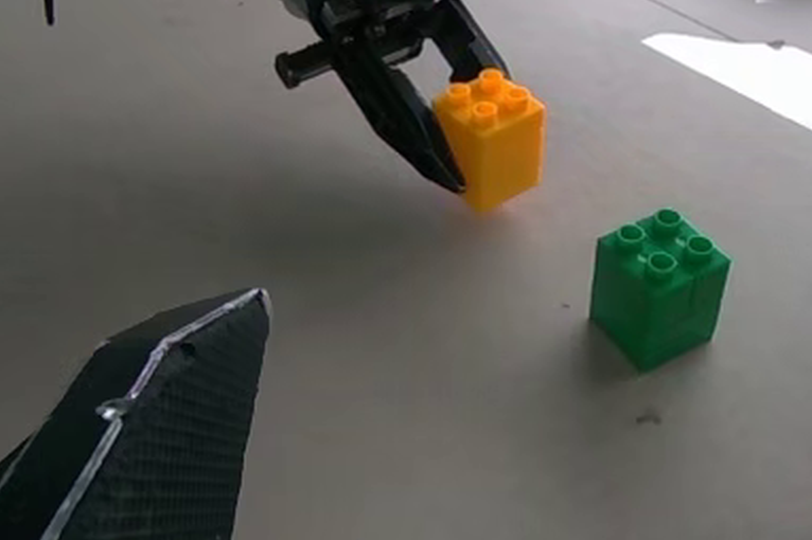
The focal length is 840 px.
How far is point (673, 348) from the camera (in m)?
0.267
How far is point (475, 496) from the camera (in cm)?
23.3
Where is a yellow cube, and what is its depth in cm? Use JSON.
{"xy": [490, 136], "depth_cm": 29.5}
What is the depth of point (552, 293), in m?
0.294
